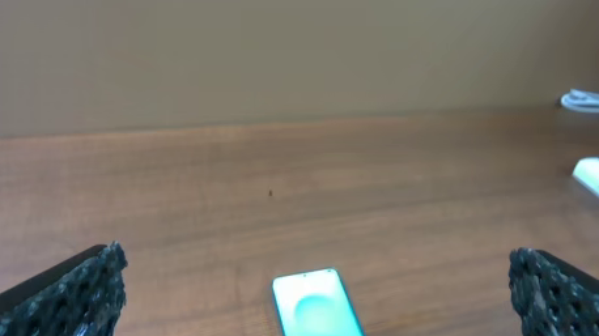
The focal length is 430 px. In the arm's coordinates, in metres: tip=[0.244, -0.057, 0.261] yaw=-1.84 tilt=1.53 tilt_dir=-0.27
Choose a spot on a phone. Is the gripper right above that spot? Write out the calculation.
Phone: pixel (319, 324)
Where the gripper would land: below the image
Offset right in the image ≈ 0.026 m
Offset up in the image ≈ 0.177 m
Image right, in the arm's axes = (cos(yaw), sin(yaw)) = (cos(-1.84), sin(-1.84)) = (-0.266, -0.964)
Image up, in the arm's axes = (-sin(yaw), cos(yaw)) = (0.964, -0.266)
Move = offset right · image right + offset up · image up = 0.026 · (-0.266, -0.964) + 0.177 · (0.964, -0.266) = (0.164, -0.072) m
Goal = tip + move = (0.244, -0.057) + (0.164, -0.072) = (0.408, -0.129) m
Distance to move = √(0.164² + (-0.072)²) = 0.179 m
Lined up (within 0.02 m)? 0.179 ≥ 0.02, so no
